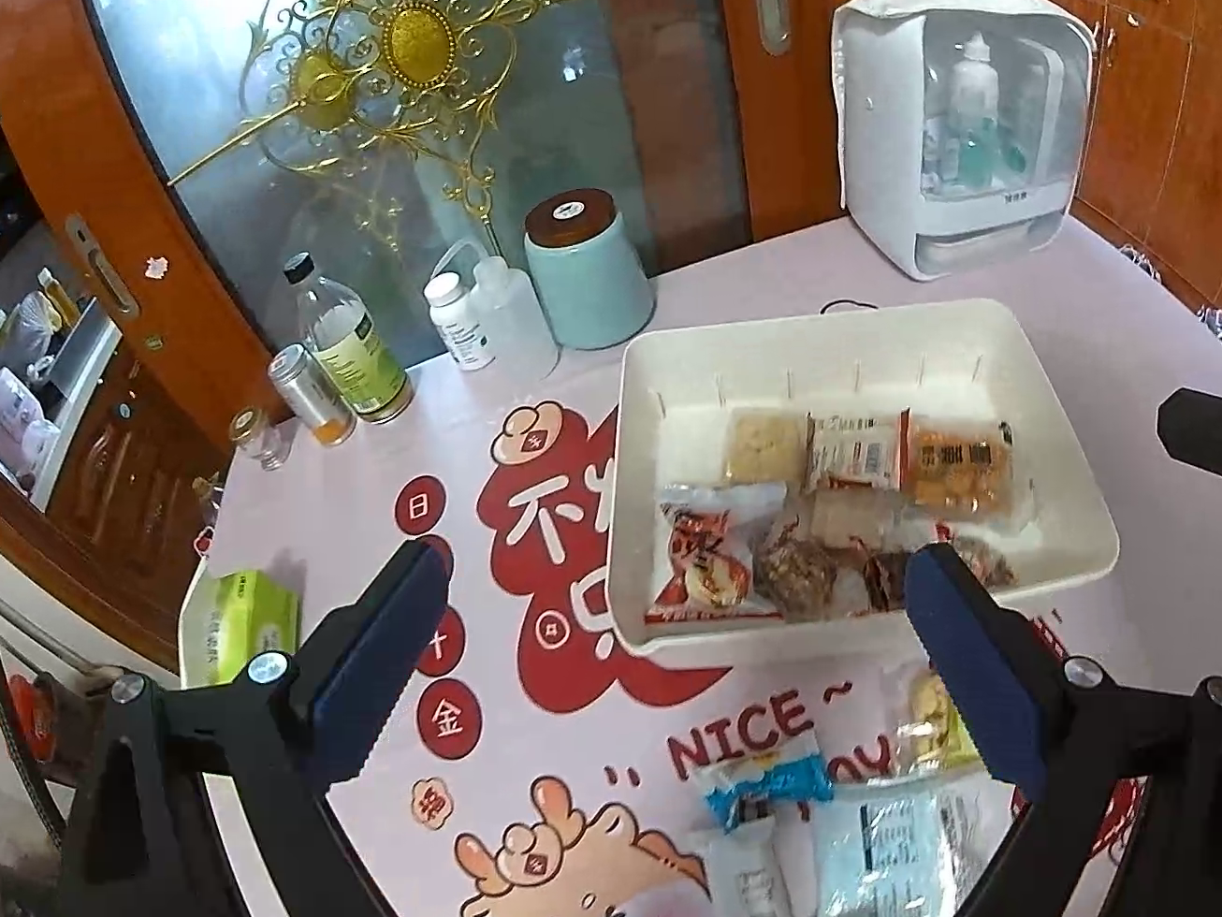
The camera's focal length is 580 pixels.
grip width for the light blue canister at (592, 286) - 9.8 centimetres
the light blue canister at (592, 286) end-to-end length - 15.8 centimetres
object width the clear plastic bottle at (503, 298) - 5.7 centimetres
